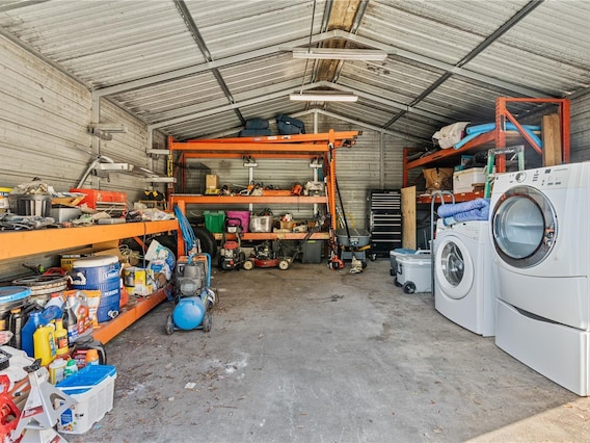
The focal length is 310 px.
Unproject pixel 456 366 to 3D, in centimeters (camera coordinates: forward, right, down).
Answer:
(229, 121, 108)

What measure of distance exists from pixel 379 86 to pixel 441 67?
4.82ft

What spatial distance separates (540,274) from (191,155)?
695cm

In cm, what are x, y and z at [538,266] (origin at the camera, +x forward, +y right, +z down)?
(211, 169, 31)

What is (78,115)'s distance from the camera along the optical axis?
154 inches

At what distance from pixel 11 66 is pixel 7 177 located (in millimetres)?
1036

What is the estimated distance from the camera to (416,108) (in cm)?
626

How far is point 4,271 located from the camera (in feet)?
9.42

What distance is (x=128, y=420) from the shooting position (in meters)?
1.70

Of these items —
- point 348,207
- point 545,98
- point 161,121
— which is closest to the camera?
point 545,98

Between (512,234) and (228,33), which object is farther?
(228,33)

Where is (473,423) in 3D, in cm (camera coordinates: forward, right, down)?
(167, 97, 110)

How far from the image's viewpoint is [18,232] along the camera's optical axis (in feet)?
5.52

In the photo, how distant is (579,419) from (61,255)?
4461 millimetres

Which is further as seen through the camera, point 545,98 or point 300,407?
point 545,98

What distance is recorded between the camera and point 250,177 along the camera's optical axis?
7.65 meters

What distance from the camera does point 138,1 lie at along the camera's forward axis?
2826 millimetres

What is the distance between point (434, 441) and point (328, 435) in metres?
0.53

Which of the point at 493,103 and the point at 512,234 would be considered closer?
the point at 512,234

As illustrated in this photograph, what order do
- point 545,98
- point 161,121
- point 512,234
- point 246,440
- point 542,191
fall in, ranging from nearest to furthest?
point 246,440, point 542,191, point 512,234, point 545,98, point 161,121

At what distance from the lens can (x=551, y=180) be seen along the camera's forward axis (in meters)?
2.08

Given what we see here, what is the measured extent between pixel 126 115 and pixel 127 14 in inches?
98.4

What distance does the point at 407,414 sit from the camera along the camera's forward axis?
175 centimetres
